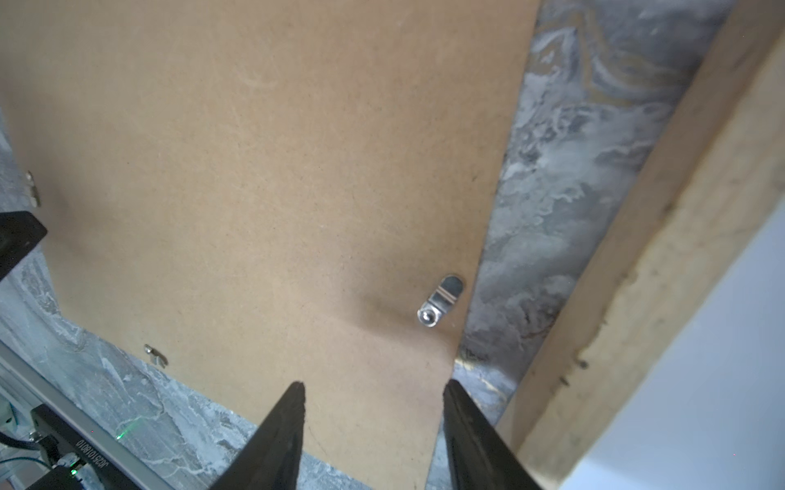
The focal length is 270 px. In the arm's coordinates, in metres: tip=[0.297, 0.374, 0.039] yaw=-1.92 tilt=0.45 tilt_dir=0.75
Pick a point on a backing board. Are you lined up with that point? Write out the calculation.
Backing board: at (254, 170)
Where the gripper would land: (393, 351)
Offset right in the picture ≈ -0.063 m
Offset up in the picture ≈ 0.070 m
Picture right, in the arm's axes = (cos(yaw), sin(yaw)) = (cos(-1.92), sin(-1.92)) = (-0.342, -0.940)
Picture up, in the arm's axes = (-sin(yaw), cos(yaw)) = (0.940, -0.342)
Move = offset right × picture right + offset up × picture up = -0.063 × (-0.342, -0.940) + 0.070 × (0.940, -0.342) = (0.087, 0.035) m
New position = tip + move = (0.297, 0.374) + (0.087, 0.035) = (0.384, 0.409) m
Length of the move = √(0.087² + 0.035²) = 0.094 m
Lined up (within 0.02 m)? 0.094 ≥ 0.02, so no
